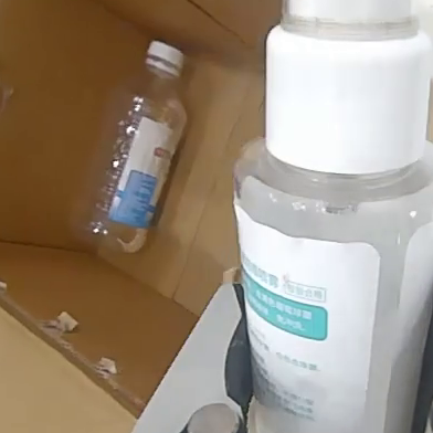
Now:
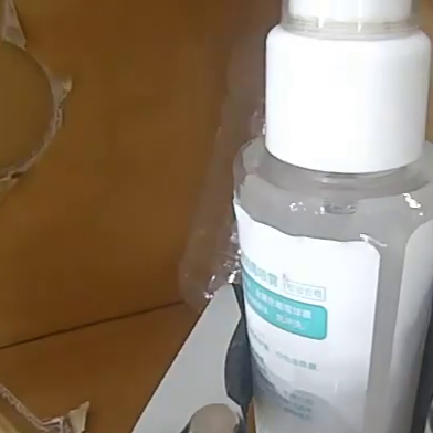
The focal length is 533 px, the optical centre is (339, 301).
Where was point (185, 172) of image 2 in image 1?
[79, 158]
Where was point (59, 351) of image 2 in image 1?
out of view
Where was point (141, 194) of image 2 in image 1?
[49, 165]
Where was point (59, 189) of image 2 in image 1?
out of view
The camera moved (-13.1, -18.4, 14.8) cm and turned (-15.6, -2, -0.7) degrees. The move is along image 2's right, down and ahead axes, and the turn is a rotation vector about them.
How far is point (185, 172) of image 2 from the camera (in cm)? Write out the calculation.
Same point in image 1: (79, 158)
Lens distortion: small
Without the rotation = (79, 158) rotated by (15.6, 2, 0.7) degrees = (75, -14)
Shift in y = -14 − 172 = -186 px
Pixels from centre = -14 − 301 = -315 px
Depth = (focal length × move down − pixels from centre × move ahead) ÷ shift = (533 × (-18.4) − (-315) × 14.8) ÷ (-186) = (-9807.2 − (-4662)) ÷ (-186) = -5145.2 ÷ (-186) = 27.7 cm
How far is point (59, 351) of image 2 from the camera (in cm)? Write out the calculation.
Same point in image 1: out of view, so can't triangulate
Depth ≈ 24.8 cm
